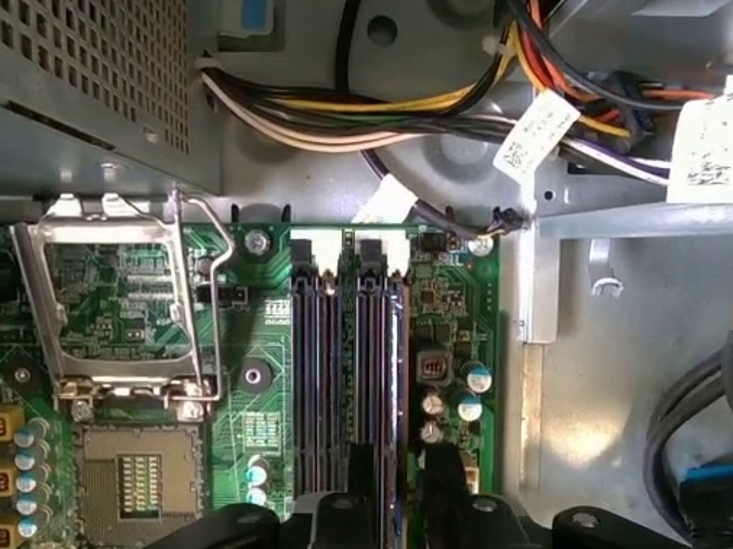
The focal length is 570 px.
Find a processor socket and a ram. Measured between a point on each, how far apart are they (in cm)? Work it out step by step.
Processor socket: at (132, 480), depth ≈ 18.9 cm
Ram: at (396, 373), depth ≈ 17.1 cm
Difference across the image ≈ 9.4 cm
Depth difference = 18.9 - 17.1 = 1.8 cm
Total distance = √(difference across the image² + depth difference²) = √(9.4² + 1.8²) = 9.6 cm
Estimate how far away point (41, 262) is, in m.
0.163
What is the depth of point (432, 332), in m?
0.188
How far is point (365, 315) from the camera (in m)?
0.182
